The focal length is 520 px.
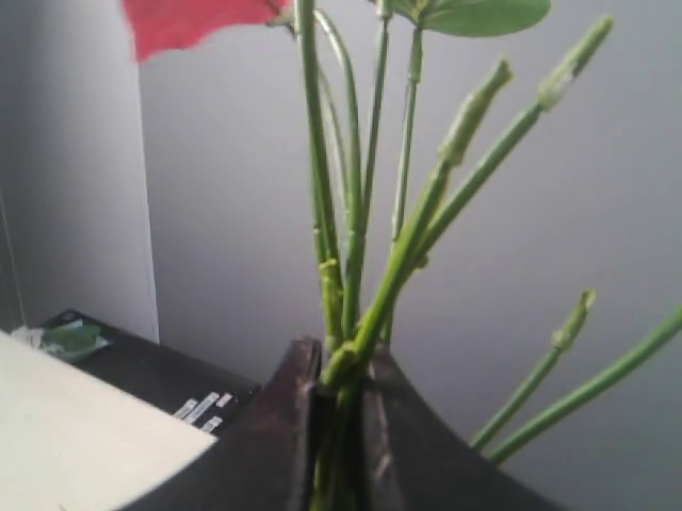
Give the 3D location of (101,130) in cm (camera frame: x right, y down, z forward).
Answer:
(-48.9, -21.3, 108.7)

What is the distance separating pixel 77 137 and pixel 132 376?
53.6 cm

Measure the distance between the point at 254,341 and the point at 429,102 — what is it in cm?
54.8

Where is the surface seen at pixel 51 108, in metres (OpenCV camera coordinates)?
(-0.640, -0.280, 1.177)

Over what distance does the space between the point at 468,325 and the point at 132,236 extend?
2.455ft

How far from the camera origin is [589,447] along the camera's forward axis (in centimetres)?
72.1

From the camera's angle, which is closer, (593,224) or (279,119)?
(593,224)

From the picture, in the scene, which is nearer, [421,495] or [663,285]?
[421,495]

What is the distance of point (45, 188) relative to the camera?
1.298 metres

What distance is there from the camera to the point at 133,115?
3.310 ft

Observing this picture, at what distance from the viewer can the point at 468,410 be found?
80.1 centimetres

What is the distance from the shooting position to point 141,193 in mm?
1070

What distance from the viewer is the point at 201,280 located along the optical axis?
102.7 cm

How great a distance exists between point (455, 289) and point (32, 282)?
1.249 m

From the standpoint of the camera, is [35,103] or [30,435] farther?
[35,103]

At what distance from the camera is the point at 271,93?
2.635 ft

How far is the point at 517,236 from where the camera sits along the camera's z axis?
689 mm
